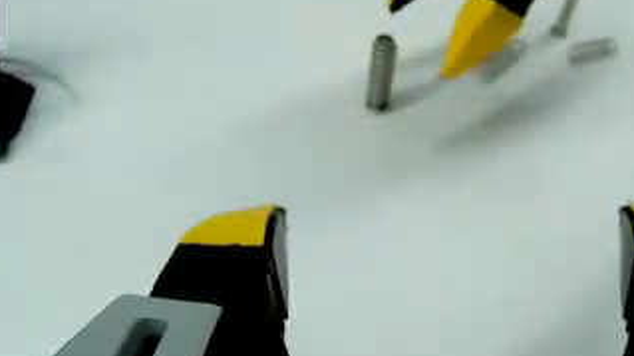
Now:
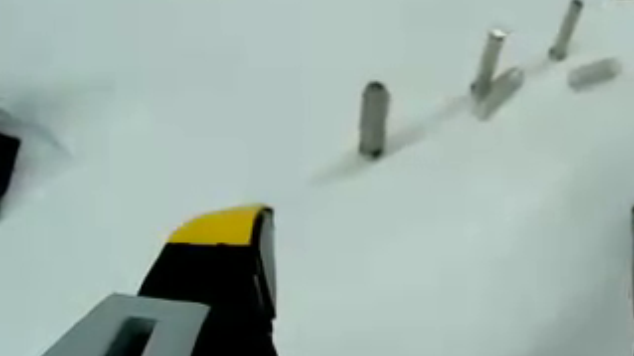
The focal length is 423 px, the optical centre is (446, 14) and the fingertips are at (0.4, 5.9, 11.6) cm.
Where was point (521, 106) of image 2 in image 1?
[523, 75]
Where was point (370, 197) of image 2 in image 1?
[375, 148]
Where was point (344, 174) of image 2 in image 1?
[351, 125]
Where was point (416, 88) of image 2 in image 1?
[422, 52]
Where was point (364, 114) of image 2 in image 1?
[372, 66]
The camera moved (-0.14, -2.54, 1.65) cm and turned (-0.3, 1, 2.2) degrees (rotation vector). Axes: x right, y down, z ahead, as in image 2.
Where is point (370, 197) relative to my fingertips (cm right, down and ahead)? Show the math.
In image 1: (375, 148)
Lens distortion: too large to triangulate
Depth ≈ 22.8 cm
Right of the camera ≈ -4.4 cm
Down from the camera ≈ 10.7 cm
From the fingertips = (right, down, depth) − fingertips = (-4.4, 10.7, 22.8) − (0.4, 5.9, 11.6) = (-4.8, 4.8, 11.2) cm
If I closed now, would that point be between the fingertips? no
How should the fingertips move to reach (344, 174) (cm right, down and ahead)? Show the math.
In image 1: (351, 125)
Lens distortion: too large to triangulate
Depth ≈ 23.8 cm
Right of the camera ≈ -6.1 cm
Down from the camera ≈ 9.7 cm
From the fingertips = (right, down, depth) − fingertips = (-6.1, 9.7, 23.8) − (0.4, 5.9, 11.6) = (-6.5, 3.8, 12.2) cm
If I closed now, would that point be between the fingertips? no
